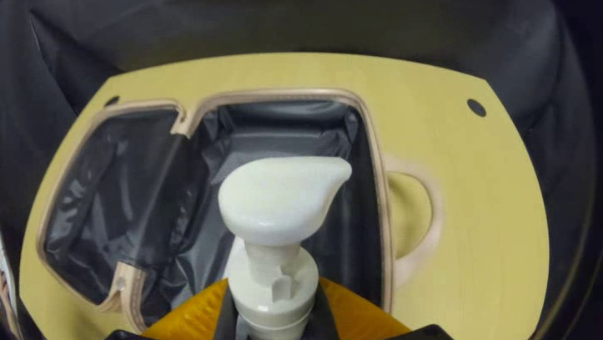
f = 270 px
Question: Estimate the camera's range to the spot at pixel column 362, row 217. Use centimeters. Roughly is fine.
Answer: 27 centimeters.

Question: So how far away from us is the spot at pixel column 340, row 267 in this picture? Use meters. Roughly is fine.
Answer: 0.26 meters.

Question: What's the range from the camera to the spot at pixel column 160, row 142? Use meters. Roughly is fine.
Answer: 0.30 meters.

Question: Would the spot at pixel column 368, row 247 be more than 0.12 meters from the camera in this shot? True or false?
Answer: True.

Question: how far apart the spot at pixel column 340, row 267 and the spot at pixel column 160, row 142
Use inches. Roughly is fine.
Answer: 11 inches.

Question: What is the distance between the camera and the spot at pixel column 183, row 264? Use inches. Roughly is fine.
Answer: 10 inches.

